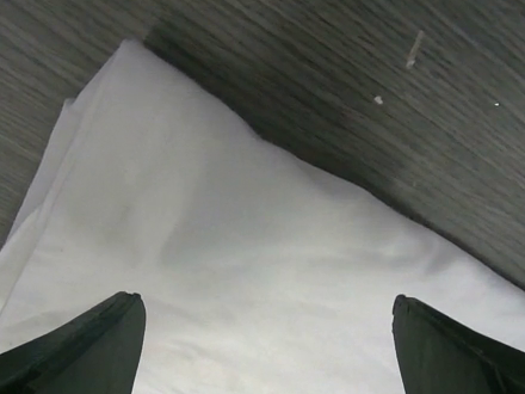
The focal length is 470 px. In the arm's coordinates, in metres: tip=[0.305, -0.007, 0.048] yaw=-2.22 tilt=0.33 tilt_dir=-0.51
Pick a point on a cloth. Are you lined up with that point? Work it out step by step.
Cloth: at (267, 268)
Where the gripper would land: (271, 256)
Offset right in the picture ≈ -0.001 m
Offset up in the picture ≈ -0.005 m
Picture right, in the arm's axes = (cos(yaw), sin(yaw)) = (cos(-2.22), sin(-2.22)) = (-0.605, -0.797)
Picture up, in the arm's axes = (-sin(yaw), cos(yaw)) = (0.797, -0.605)
Move = offset right · picture right + offset up · picture up = -0.001 · (-0.605, -0.797) + (-0.005) · (0.797, -0.605) = (-0.003, 0.004) m
Goal = tip + move = (0.305, -0.007) + (-0.003, 0.004) = (0.302, -0.003) m
Distance to move = √((-0.003)² + 0.004²) = 0.005 m
Lined up (within 0.02 m)? 0.005 < 0.02, so yes
